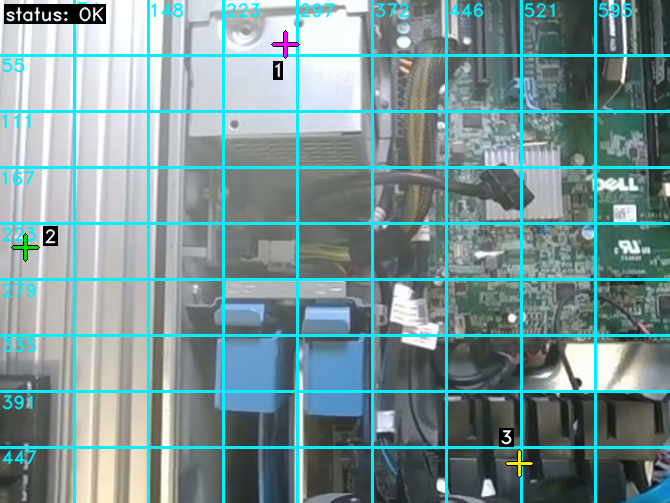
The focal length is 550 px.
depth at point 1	0.20 metres
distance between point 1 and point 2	0.28 metres
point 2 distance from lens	0.38 metres
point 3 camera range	0.24 metres
